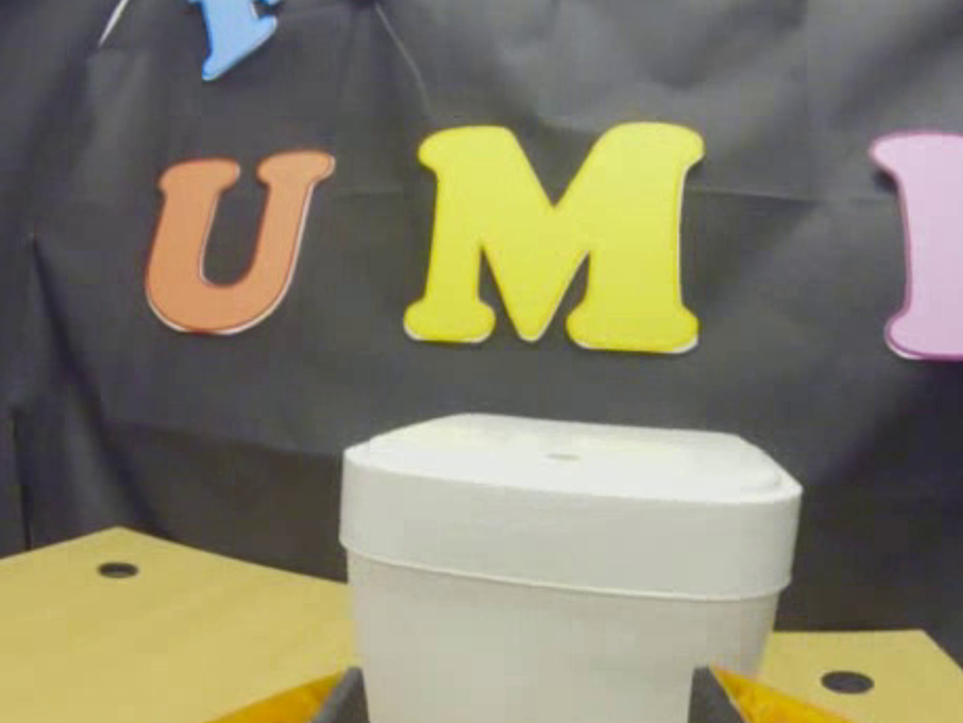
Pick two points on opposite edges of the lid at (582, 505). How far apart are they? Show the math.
Real span ≈ 18.8 cm
Edge pixels: (343, 487), (796, 522)
Span in pixels = √((796 − 343)² + (522 − 487)²) = 454 px
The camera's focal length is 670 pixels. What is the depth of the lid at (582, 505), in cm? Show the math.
Depth = focal length × real span / span in pixels = 670 × 18.8 / 454 = 27.7 cm
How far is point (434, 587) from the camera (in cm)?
26.9
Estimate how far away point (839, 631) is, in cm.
70.5
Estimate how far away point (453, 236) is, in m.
0.802
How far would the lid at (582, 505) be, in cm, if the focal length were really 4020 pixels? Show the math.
Depth = focal length × real span / span in pixels = 4020 × 18.8 / 454 = 166.5 cm
